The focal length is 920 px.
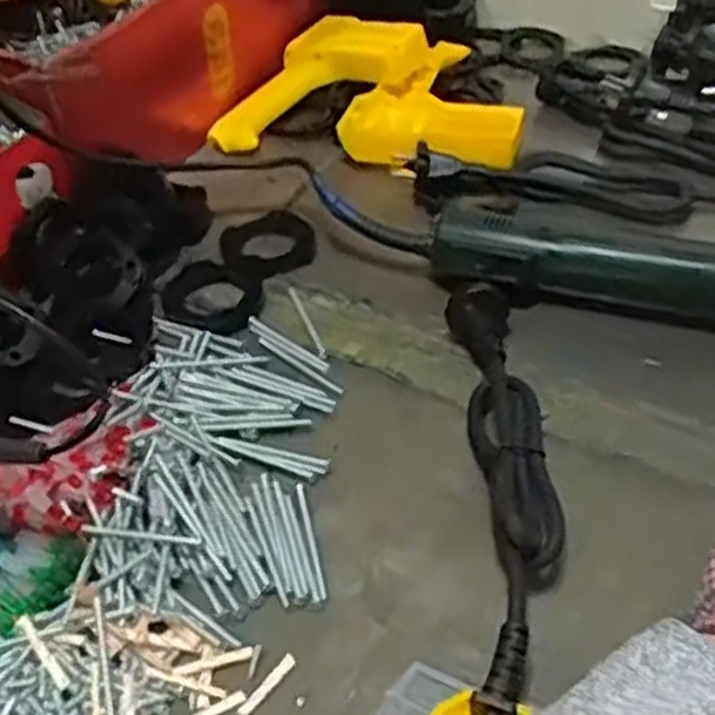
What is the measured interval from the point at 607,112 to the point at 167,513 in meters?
0.419

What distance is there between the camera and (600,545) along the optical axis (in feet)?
1.329

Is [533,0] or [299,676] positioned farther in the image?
[533,0]

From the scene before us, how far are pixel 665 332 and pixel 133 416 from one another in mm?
286

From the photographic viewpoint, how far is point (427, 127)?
623 millimetres

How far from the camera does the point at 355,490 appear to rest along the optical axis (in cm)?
44.1

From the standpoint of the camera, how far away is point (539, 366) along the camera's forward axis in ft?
1.597

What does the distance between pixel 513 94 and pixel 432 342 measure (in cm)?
26.9

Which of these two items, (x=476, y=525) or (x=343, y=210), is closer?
(x=476, y=525)

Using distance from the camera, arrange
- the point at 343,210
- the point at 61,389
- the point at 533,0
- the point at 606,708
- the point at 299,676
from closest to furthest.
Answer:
the point at 606,708 < the point at 299,676 < the point at 61,389 < the point at 343,210 < the point at 533,0

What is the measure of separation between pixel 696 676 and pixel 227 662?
185mm

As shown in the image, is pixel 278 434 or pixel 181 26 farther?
pixel 181 26

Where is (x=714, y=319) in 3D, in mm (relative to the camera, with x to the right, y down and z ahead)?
(189, -20, 495)

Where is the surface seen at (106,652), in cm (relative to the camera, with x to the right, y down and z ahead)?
(-10.4, 12.2, 37.4)

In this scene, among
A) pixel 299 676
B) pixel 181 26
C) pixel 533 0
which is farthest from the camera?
pixel 533 0

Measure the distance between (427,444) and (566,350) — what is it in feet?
0.322

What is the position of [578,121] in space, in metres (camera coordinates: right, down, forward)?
(0.156, -0.166, 0.662)

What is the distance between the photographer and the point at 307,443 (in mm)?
457

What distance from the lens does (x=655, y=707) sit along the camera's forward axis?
28.2 cm

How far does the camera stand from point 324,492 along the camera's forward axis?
1.439 ft

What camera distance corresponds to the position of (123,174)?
55.5 centimetres

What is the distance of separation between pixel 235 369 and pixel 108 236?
0.387 ft

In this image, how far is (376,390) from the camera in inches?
19.06
